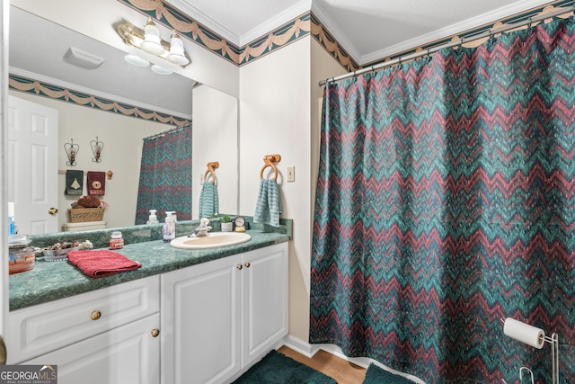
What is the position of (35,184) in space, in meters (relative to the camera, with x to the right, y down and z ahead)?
(-1.21, -0.03, 1.19)

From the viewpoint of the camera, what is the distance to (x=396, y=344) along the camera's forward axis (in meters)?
1.57

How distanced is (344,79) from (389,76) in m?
0.34

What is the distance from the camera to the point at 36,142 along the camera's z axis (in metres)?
1.18

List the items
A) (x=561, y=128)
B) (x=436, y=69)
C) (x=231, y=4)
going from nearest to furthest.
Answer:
1. (x=561, y=128)
2. (x=436, y=69)
3. (x=231, y=4)

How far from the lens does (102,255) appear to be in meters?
1.13

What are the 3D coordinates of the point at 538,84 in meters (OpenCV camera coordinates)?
(1.27, -0.54, 1.24)

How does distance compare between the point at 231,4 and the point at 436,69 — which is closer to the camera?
the point at 436,69

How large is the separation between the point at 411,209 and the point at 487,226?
0.38 metres

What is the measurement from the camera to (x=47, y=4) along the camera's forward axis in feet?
4.11

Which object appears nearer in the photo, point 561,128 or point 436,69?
point 561,128

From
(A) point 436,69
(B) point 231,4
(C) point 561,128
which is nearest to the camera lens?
(C) point 561,128

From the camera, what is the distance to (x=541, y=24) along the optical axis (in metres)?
1.24

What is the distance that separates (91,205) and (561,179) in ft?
8.05

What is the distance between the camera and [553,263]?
1.21 meters

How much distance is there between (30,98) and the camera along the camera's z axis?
1.19 metres

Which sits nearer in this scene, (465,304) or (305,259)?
(465,304)

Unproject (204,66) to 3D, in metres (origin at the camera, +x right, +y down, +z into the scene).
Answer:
(-0.66, -0.99, 1.96)

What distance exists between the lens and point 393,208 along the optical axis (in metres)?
1.60

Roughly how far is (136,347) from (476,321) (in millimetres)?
1725

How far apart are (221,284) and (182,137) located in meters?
1.14

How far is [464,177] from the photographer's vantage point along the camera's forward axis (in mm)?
1418

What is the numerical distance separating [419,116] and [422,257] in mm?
872
